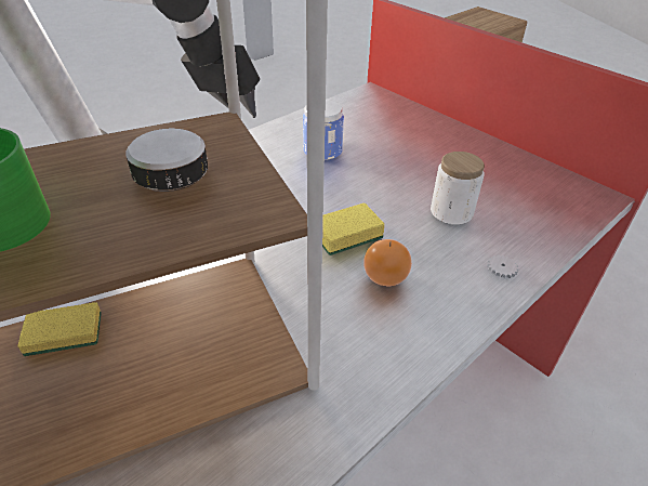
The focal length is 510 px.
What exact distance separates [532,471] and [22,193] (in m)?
1.268

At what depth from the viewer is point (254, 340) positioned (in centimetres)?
75.4

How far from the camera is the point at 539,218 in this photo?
1.007m

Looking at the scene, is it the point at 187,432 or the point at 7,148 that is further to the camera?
the point at 187,432

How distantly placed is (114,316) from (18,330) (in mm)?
133

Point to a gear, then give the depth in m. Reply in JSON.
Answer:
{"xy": [502, 266], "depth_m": 0.889}

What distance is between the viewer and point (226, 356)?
0.731 meters

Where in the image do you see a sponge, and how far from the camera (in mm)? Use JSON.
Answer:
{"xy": [60, 329], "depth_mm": 732}

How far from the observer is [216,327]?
0.771 meters

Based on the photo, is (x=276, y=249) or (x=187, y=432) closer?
(x=187, y=432)

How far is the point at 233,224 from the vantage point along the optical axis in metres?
0.523

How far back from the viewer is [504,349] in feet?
5.044

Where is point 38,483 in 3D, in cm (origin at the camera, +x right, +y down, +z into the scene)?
(-32.9, 27.7, 59.4)

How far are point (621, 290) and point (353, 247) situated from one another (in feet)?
4.137

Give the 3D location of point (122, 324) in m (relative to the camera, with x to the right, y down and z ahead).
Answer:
(-0.302, 0.122, 0.773)

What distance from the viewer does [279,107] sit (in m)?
2.703

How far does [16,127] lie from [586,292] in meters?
2.556

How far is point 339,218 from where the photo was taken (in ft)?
3.083
